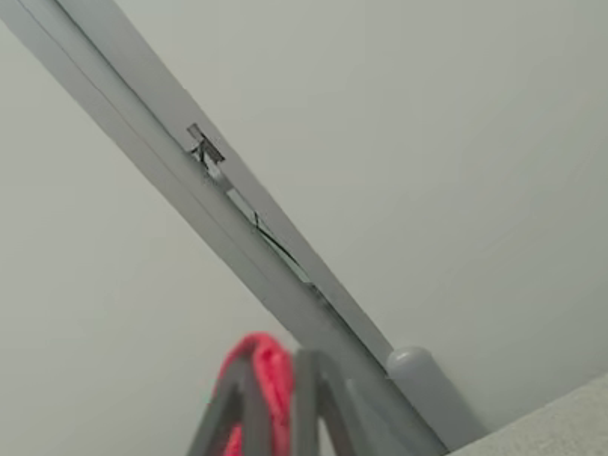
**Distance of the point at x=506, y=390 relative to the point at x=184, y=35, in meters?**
0.387 m

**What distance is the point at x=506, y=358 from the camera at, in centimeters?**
Roughly 61.9 cm.

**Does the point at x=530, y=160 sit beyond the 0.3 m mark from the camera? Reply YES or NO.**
YES

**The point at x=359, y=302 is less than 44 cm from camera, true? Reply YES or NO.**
NO

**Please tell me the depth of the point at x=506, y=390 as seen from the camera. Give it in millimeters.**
It's roughly 632 mm from the lens.

